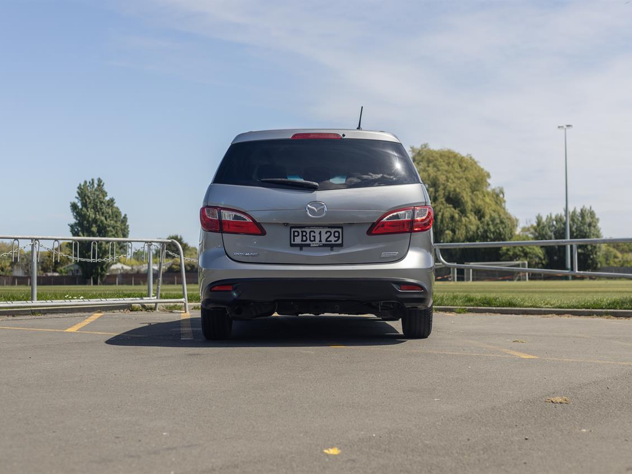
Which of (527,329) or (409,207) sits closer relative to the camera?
(409,207)

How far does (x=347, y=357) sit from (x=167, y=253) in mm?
7675

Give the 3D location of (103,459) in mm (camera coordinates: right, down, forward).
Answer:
(-944, 988, 3463)

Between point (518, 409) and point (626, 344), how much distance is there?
12.2ft

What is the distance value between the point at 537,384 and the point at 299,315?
21.9 feet

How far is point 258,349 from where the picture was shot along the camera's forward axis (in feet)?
23.5

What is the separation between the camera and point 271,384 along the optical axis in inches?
210

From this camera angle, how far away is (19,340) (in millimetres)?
8097

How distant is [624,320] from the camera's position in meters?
10.8

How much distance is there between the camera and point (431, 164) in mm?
71917

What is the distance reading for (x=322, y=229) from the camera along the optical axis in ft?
23.4

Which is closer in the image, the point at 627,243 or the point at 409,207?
the point at 409,207

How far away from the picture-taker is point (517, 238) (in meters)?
77.0

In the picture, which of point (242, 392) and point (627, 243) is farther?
point (627, 243)

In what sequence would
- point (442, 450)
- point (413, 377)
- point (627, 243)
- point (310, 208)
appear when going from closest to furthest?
point (442, 450) < point (413, 377) < point (310, 208) < point (627, 243)

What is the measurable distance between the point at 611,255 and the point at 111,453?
93.9ft

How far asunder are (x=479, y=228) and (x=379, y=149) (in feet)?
201

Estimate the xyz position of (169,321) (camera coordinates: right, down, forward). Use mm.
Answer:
(-1994, 1148, 10617)

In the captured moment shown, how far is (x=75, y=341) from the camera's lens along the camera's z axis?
7.93 m

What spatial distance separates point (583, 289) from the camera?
20043 millimetres

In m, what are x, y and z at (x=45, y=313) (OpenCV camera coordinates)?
(-4.17, 1.18, 12.05)

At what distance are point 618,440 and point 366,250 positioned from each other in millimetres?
3494

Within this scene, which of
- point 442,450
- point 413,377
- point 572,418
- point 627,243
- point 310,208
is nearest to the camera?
point 442,450
